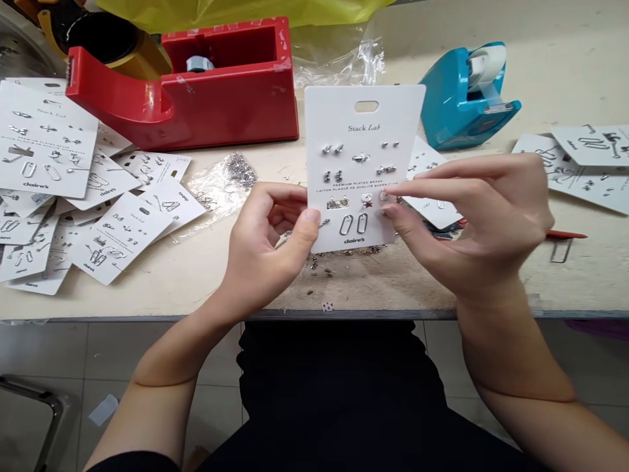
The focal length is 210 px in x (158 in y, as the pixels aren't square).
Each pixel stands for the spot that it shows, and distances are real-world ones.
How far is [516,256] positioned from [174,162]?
0.328 m

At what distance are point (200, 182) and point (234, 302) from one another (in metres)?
0.200

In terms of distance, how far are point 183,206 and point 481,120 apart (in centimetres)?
31.9

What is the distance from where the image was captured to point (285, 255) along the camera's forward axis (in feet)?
0.428

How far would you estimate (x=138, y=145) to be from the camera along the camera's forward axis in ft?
0.765

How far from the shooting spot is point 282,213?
170mm

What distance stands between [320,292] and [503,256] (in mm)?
157

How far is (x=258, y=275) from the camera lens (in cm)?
12.9

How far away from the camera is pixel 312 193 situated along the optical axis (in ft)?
0.456

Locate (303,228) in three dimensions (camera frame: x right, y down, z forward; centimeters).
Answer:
(-0.8, -0.7, 13.5)

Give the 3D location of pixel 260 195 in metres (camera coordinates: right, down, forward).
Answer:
(-0.035, -0.034, 0.128)

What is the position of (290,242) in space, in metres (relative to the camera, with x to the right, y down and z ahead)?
(-0.016, 0.005, 0.133)

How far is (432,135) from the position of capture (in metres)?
0.257

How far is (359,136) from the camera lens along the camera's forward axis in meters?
0.129

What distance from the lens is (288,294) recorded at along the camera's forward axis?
23.2 cm

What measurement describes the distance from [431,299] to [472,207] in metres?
0.168

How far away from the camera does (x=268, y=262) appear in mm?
128
